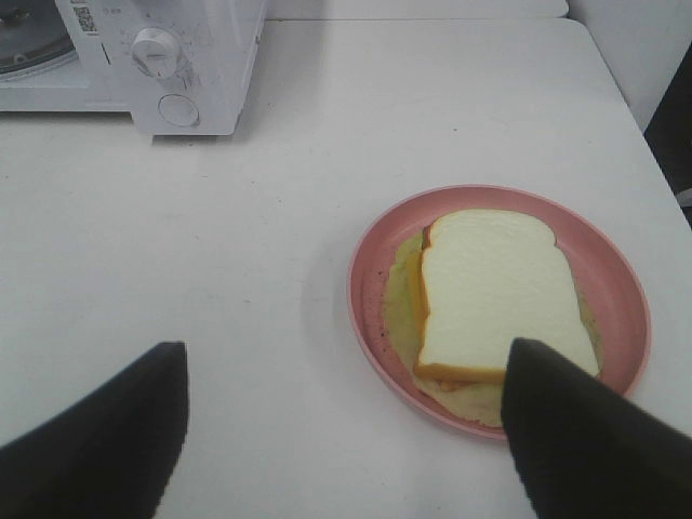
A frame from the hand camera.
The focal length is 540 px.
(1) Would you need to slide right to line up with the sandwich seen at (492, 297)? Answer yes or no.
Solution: Yes.
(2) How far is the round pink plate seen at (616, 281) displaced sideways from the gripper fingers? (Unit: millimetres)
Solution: 208 millimetres right.
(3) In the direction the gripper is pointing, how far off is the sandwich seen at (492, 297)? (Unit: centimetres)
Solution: 21.5 centimetres.
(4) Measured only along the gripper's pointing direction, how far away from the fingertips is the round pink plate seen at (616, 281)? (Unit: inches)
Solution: 10.3 inches.
